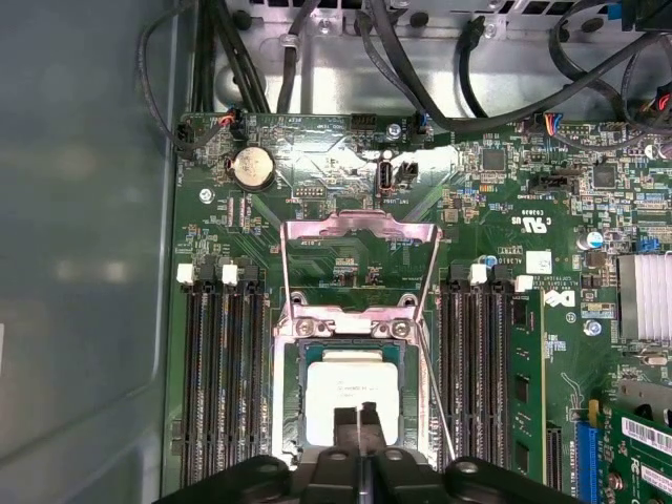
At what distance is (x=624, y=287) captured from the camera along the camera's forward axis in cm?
20.6

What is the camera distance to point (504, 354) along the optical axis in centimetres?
20.0

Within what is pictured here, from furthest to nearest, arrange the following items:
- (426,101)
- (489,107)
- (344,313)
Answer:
1. (489,107)
2. (344,313)
3. (426,101)

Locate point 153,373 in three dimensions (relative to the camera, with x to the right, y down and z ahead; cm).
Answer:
(-8.4, 5.4, 19.3)

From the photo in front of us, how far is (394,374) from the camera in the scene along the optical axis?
0.645 feet

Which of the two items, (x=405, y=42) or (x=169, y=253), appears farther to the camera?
(x=405, y=42)

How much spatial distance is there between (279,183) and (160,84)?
0.072 m

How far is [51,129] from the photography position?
12.1 cm

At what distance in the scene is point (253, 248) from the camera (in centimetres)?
20.9

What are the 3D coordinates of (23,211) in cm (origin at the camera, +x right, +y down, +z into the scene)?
(-8.3, -1.2, 11.0)

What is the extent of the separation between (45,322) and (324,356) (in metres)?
0.115

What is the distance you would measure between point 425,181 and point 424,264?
4.2 centimetres

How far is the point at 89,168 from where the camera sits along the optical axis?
0.462ft

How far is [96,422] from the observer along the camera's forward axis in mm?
147

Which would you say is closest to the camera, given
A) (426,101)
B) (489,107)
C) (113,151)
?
(113,151)

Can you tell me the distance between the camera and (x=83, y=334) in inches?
5.45

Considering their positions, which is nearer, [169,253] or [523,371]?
[523,371]

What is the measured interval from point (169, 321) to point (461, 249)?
0.149m

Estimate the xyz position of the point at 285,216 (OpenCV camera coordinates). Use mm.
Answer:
(-25, -20, 210)

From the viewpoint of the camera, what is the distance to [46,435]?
12.1 cm

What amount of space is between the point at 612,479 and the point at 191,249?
0.720ft

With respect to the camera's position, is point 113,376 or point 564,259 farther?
point 564,259

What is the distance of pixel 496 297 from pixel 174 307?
15.7 centimetres
